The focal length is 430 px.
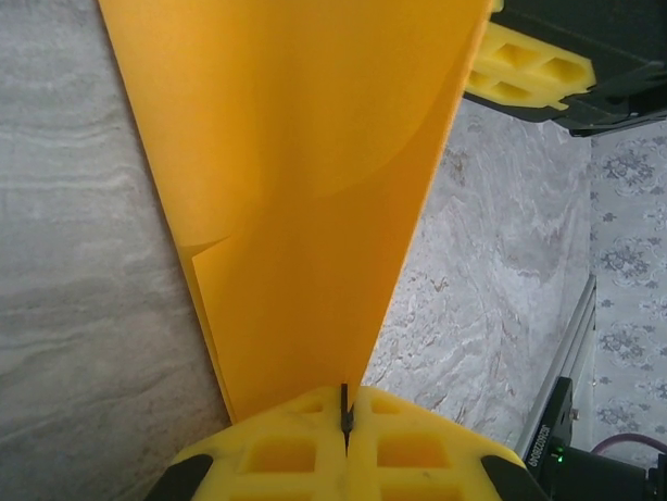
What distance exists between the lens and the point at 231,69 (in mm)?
76

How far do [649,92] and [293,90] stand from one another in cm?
8.5

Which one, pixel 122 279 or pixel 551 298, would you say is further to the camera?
pixel 551 298

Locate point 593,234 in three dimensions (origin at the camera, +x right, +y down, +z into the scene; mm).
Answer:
(322, -20, 518)

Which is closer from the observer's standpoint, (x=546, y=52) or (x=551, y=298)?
(x=546, y=52)

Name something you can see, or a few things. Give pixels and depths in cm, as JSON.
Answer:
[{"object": "paper", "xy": [302, 197], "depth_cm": 8.4}]

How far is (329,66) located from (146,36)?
30mm

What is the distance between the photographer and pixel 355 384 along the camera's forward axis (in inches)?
3.58

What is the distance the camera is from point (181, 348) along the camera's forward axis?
0.254ft

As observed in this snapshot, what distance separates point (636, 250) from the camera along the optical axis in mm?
498

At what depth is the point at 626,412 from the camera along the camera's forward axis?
0.566m

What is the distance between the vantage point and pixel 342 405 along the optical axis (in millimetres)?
79

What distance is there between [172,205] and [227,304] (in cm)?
2.2

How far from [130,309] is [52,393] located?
0.052 feet

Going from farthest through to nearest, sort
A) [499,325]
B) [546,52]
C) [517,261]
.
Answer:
[517,261] → [499,325] → [546,52]

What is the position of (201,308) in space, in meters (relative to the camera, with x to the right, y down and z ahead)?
(-0.025, 0.011, 0.080)

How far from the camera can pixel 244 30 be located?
7.5 cm

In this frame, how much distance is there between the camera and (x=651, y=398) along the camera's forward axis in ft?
1.777
